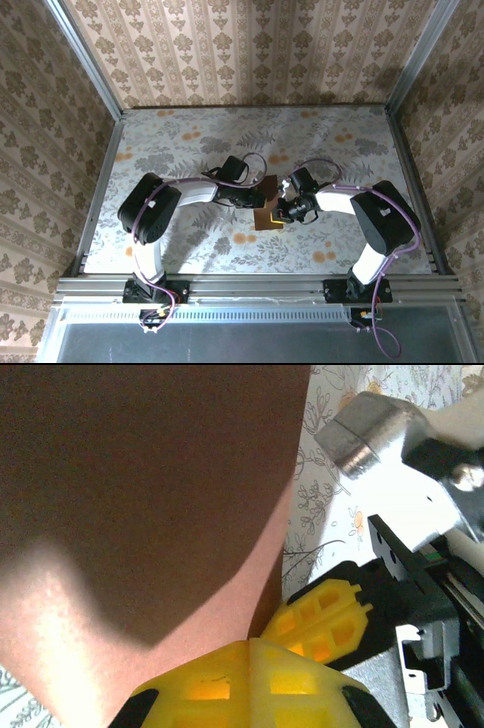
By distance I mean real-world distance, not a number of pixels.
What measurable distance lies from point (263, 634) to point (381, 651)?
6.1cm

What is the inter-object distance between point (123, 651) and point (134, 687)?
0.049 ft

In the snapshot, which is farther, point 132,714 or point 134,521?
point 134,521

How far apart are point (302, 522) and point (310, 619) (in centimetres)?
5.8

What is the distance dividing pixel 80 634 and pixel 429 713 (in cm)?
13.6

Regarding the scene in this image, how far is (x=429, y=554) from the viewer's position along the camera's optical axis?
0.121 meters

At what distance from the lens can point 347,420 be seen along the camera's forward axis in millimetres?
92

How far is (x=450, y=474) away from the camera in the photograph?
0.224 ft

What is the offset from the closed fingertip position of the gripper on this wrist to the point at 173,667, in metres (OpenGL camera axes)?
(-0.029, -0.012, -0.018)

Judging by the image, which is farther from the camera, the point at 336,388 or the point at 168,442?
the point at 336,388

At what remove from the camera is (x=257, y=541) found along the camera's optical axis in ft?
0.455

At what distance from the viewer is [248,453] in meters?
0.129

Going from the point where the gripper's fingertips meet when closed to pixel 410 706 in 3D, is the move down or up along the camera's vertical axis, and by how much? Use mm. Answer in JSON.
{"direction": "down", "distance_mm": 30}

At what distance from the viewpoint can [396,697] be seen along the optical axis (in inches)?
4.23

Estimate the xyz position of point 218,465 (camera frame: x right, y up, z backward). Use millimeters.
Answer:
(-11, 33, -118)

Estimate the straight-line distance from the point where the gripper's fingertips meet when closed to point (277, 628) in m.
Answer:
0.049

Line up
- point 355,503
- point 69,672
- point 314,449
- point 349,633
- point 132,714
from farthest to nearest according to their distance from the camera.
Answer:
point 355,503, point 314,449, point 349,633, point 69,672, point 132,714

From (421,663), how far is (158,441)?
4.94 inches

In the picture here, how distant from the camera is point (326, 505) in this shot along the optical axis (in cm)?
18.0

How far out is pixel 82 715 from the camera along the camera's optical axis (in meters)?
0.089

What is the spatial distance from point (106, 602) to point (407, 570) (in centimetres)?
11.0

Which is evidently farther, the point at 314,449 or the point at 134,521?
the point at 314,449

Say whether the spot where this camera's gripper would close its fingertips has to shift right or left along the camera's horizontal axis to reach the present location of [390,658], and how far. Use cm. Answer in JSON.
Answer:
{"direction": "right", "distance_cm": 4.7}

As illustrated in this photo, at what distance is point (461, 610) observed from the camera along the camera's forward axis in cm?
10.3

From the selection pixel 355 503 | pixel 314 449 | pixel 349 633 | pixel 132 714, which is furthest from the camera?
pixel 355 503

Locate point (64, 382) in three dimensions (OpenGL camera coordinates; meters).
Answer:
(-0.049, 0.044, -0.079)

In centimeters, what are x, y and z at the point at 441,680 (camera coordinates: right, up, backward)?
(7.4, -5.0, -11.0)
